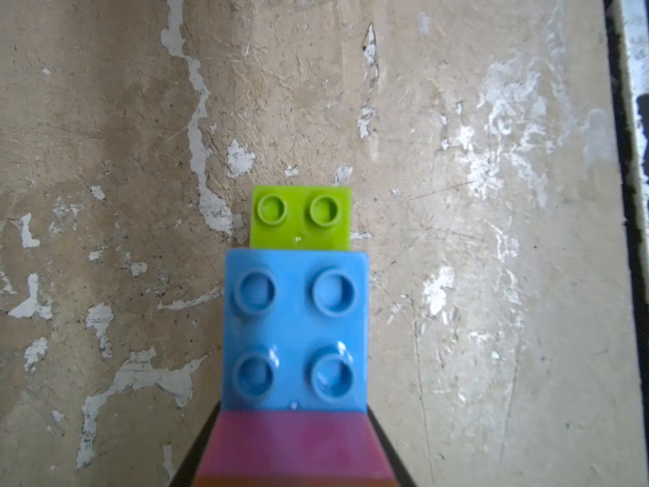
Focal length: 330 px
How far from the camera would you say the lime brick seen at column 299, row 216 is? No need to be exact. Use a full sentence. Seen from the camera, the lime brick seen at column 299, row 216 lies at a depth of 4 inches.
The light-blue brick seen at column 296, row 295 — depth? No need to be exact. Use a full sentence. The light-blue brick seen at column 296, row 295 sits 3 inches from the camera.
